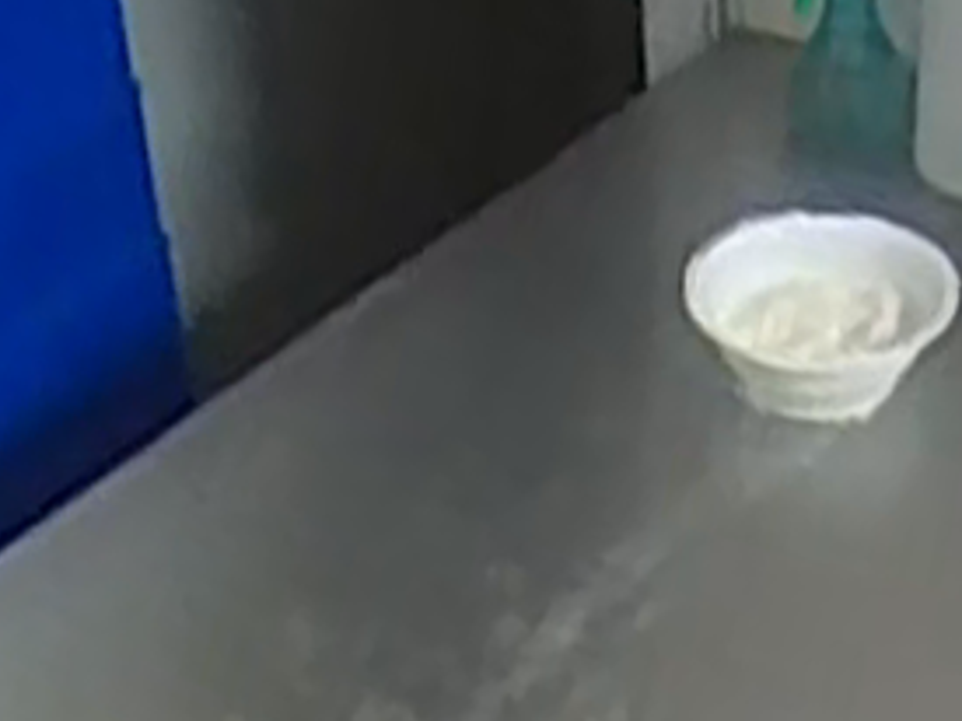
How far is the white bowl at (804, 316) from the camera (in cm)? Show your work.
Opposite edges: (682, 295), (961, 295)
Real size ≈ 15.3 cm
Size in the image = 961 - 682 = 279 px
Focal length ≈ 2460 px
Depth = focal length · real size / size in the image = 2460 · 15.3 / 279 = 134.9 cm
